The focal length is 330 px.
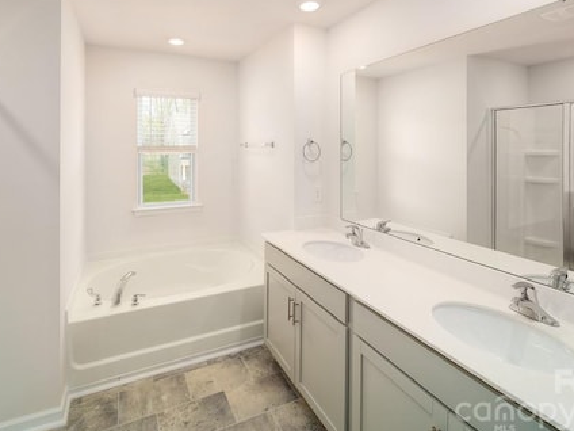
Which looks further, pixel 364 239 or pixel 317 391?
pixel 364 239

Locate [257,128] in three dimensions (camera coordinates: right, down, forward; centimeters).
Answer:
(-30, -86, 320)

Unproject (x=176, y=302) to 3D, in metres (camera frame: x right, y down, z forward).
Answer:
(-0.82, 0.64, 2.40)

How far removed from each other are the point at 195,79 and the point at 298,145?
160cm

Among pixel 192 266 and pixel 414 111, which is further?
pixel 192 266

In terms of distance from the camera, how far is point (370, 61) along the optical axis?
2.26 metres

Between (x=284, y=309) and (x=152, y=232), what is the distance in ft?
6.37

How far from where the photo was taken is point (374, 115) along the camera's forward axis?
2274 millimetres

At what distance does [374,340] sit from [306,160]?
1.60m

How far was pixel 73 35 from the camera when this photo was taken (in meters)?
2.21

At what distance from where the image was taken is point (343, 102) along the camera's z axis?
2523 millimetres

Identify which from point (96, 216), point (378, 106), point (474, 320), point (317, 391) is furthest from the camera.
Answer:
point (96, 216)

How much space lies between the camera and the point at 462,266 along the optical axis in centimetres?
175

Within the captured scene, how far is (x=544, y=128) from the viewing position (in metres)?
1.41

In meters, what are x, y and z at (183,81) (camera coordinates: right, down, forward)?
(-1.10, -1.41, 3.36)

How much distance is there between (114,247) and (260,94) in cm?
212

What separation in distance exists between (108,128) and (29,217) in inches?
65.4

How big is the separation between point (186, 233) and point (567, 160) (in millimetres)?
3183

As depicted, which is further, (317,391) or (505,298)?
(317,391)

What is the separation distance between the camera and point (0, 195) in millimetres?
1671

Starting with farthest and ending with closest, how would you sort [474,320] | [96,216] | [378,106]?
[96,216], [378,106], [474,320]

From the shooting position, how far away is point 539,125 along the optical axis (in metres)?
1.43

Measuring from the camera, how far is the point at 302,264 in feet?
6.42
